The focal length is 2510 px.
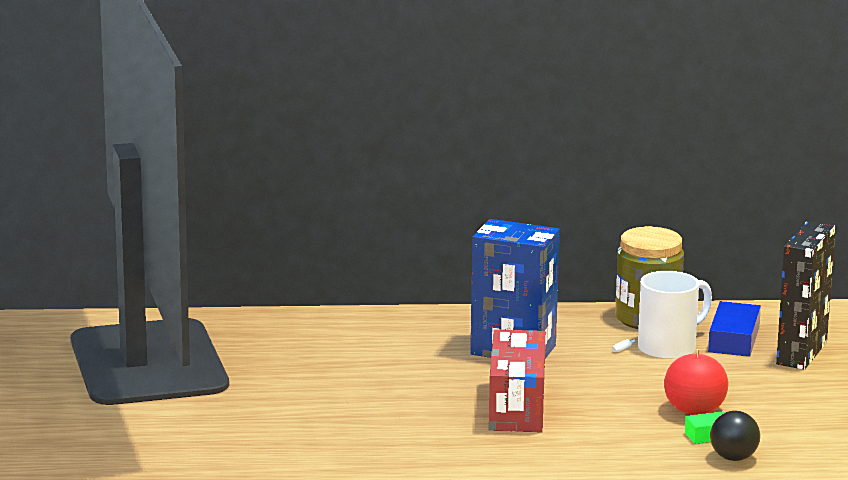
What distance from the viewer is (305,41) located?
3414 mm

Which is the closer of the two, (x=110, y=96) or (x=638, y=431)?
(x=638, y=431)

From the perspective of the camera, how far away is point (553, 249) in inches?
121.86

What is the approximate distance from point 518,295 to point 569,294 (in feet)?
1.622

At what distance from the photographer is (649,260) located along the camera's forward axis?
317.8 centimetres

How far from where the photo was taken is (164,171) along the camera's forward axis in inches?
110.71

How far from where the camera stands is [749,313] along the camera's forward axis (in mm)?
3193

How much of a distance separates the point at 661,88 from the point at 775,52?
0.537 feet

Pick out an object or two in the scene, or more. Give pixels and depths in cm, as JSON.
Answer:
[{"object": "monitor", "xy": [146, 225], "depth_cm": 298.8}, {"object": "box", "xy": [517, 381], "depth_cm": 291.2}]

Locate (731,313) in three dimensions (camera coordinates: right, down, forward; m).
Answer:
(0.391, 0.093, 3.193)

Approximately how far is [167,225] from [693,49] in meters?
0.939

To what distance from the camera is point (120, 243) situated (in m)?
3.028

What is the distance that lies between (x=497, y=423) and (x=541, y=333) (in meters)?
0.148

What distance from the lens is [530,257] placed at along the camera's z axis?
306.3 centimetres

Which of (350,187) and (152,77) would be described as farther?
(350,187)

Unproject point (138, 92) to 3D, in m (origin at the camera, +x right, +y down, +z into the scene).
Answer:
(-0.336, -0.174, 2.956)

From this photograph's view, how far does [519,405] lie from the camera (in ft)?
9.591

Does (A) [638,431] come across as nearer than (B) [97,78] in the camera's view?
Yes
